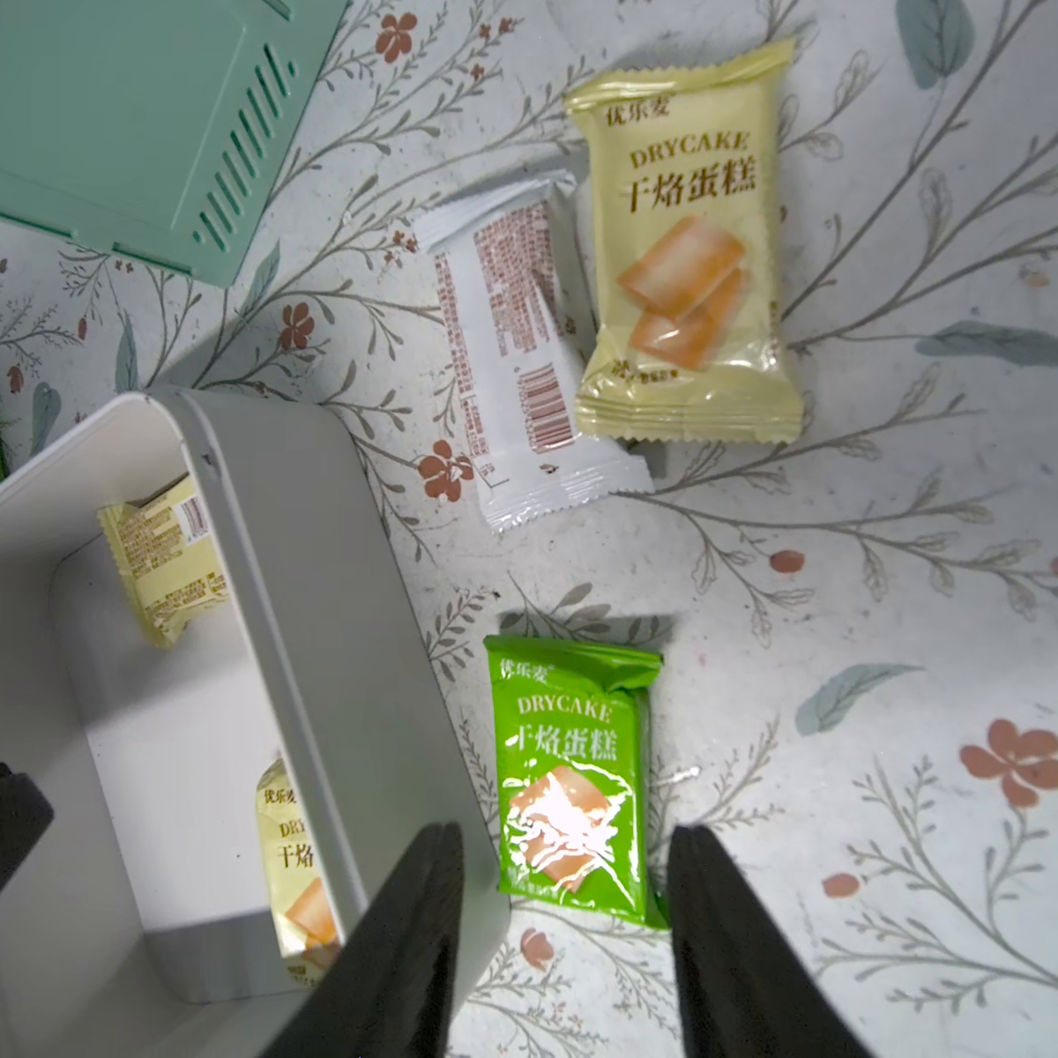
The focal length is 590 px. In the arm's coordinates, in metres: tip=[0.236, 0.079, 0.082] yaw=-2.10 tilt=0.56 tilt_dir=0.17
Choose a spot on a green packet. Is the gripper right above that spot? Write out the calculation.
Green packet: pixel (569, 692)
Going straight down, the gripper lands at: (676, 700)
Offset right in the image: about -0.027 m
Offset up in the image: about 0.003 m
Image right, in the arm's axes = (cos(yaw), sin(yaw)) = (cos(-2.10), sin(-2.10)) = (-0.505, -0.863)
Image up, in the arm's axes = (-sin(yaw), cos(yaw)) = (0.863, -0.505)
Move = offset right * image right + offset up * image up = -0.027 * (-0.505, -0.863) + 0.003 * (0.863, -0.505) = (0.016, 0.022) m
Goal = tip + move = (0.236, 0.079) + (0.016, 0.022) = (0.252, 0.101) m
Distance to move = sqrt(0.016^2 + 0.022^2) = 0.027 m
Lined up (within 0.02 m)? 0.027 >= 0.02, so no
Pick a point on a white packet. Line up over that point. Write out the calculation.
White packet: pixel (499, 244)
Going straight down, the gripper lands at: (676, 700)
Offset right in the image: about -0.046 m
Offset up in the image: about 0.117 m
Image right, in the arm's axes = (cos(yaw), sin(yaw)) = (cos(-2.10), sin(-2.10)) = (-0.505, -0.863)
Image up, in the arm's axes = (-sin(yaw), cos(yaw)) = (0.863, -0.505)
Move = offset right * image right + offset up * image up = -0.046 * (-0.505, -0.863) + 0.117 * (0.863, -0.505) = (0.124, -0.019) m
Goal = tip + move = (0.236, 0.079) + (0.124, -0.019) = (0.360, 0.060) m
Distance to move = sqrt(0.124^2 + (-0.019)^2) = 0.125 m
Lined up already (within 0.02 m)? 0.125 >= 0.02, so no
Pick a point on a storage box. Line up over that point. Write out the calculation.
Storage box: pixel (122, 953)
Going straight down, the gripper lands at: (676, 700)
Offset right in the image: about -0.227 m
Offset up in the image: about -0.126 m
Image right, in the arm's axes = (cos(yaw), sin(yaw)) = (cos(-2.10), sin(-2.10)) = (-0.505, -0.863)
Image up, in the arm's axes = (-sin(yaw), cos(yaw)) = (0.863, -0.505)
Move = offset right * image right + offset up * image up = -0.227 * (-0.505, -0.863) + (-0.126) * (0.863, -0.505) = (0.006, 0.260) m
Goal = tip + move = (0.236, 0.079) + (0.006, 0.260) = (0.242, 0.339) m
Distance to move = sqrt(0.006^2 + 0.260^2) = 0.260 m
Lined up already (within 0.02 m)? 0.260 >= 0.02, so no
